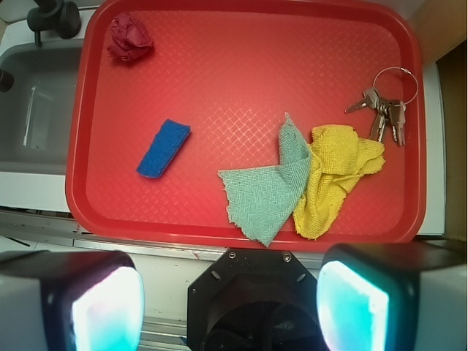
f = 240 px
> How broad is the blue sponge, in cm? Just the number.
2.9
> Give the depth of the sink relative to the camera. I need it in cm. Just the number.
30.4
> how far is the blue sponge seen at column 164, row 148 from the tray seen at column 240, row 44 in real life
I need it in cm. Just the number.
15.8
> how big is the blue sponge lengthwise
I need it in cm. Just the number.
6.9
